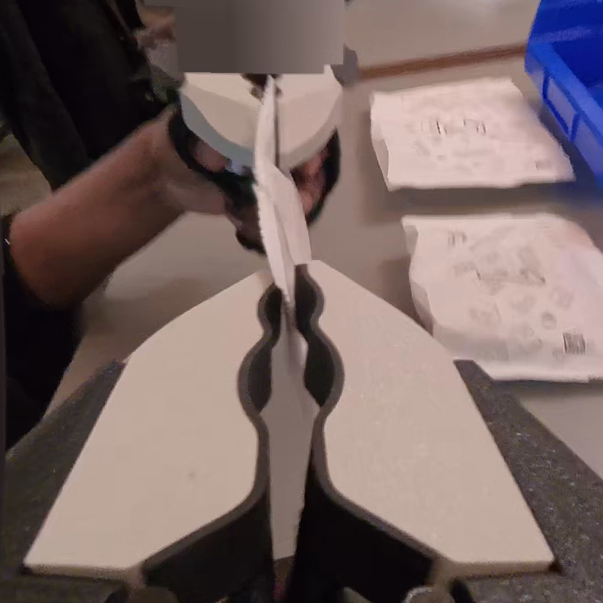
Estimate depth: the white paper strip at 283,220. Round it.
15 centimeters
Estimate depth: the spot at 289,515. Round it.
26 centimeters
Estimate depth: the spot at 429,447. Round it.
8 centimeters
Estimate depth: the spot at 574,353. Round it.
28 centimeters
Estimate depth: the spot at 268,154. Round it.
15 centimeters
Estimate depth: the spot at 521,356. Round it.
28 centimeters
